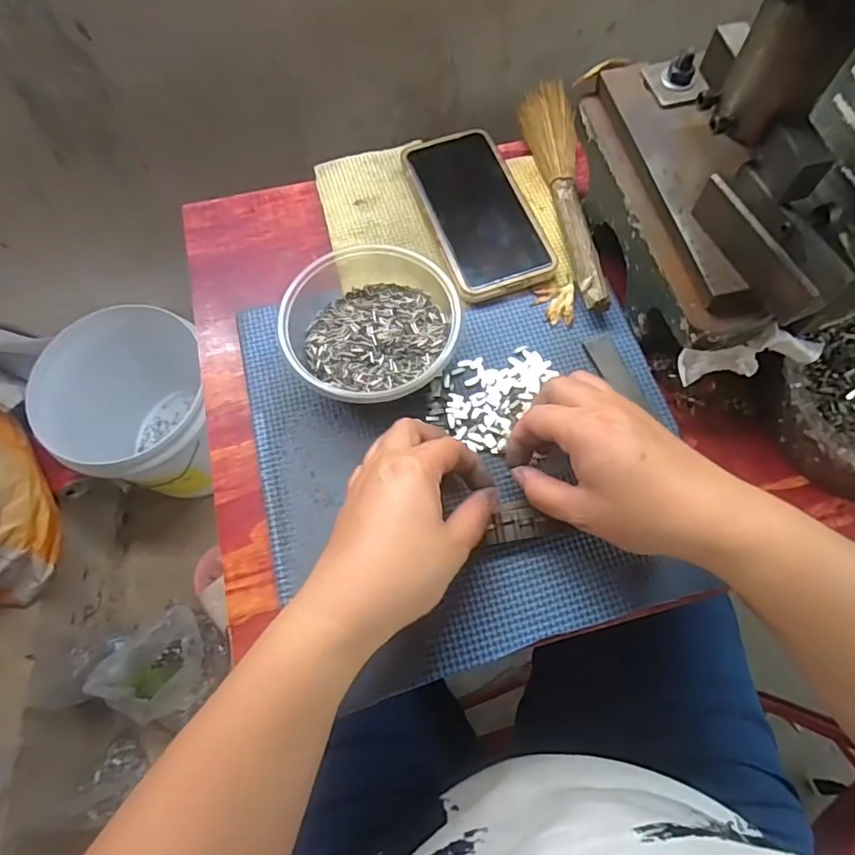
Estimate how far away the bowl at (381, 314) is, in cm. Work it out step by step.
Edge pixels: (277, 321), (462, 321)
Actual size parallel to the image plane ~ 12.5 cm
Size in the image = 462 - 277 = 185 px
Focal length ~ 540 px
Depth = focal length * actual size / size in the image = 540 * 12.5 / 185 = 36.5 cm
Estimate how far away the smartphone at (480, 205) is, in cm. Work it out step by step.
Edge pixels: (449, 135), (515, 292)
Actual size parallel to the image plane ~ 13.3 cm
Size in the image = sqrt((515 - 449)**2 + (292 - 135)**2) = 170 px
Depth = focal length * actual size / size in the image = 540 * 13.3 / 170 = 42.2 cm
